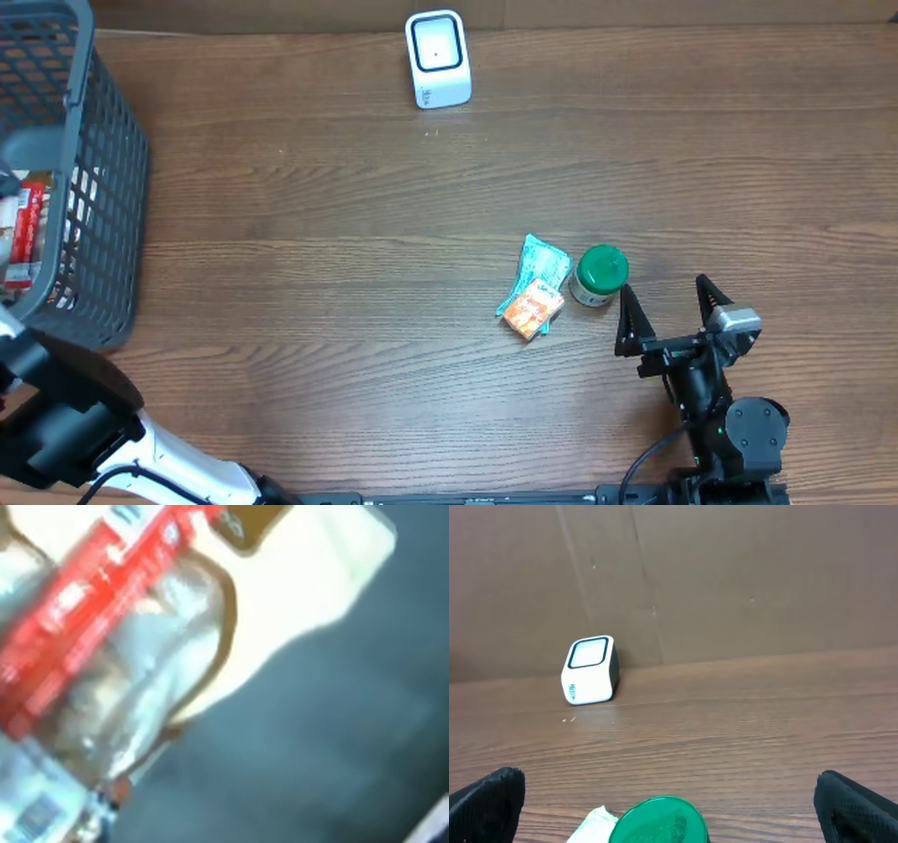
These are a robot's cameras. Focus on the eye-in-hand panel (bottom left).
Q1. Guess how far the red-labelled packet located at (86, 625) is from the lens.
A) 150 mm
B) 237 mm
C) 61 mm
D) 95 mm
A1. B

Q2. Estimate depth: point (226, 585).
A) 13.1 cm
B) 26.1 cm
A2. B

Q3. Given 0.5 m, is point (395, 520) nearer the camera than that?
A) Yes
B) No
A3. A

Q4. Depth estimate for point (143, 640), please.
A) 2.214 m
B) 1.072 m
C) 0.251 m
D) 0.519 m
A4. C

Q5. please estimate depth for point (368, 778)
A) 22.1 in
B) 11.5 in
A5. B

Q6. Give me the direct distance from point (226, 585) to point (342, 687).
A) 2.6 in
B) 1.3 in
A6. A

